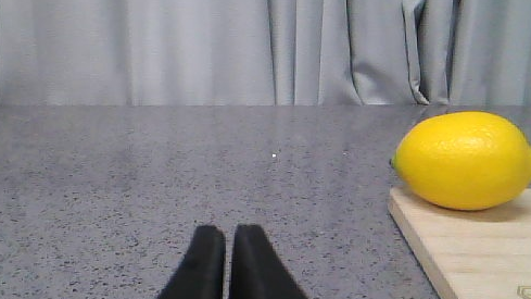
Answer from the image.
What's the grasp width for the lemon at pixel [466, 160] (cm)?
7.3 centimetres

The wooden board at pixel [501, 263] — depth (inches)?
11.9 inches

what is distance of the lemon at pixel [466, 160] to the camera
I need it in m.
0.337 metres

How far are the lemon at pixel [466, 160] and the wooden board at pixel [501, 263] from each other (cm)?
6.4 centimetres

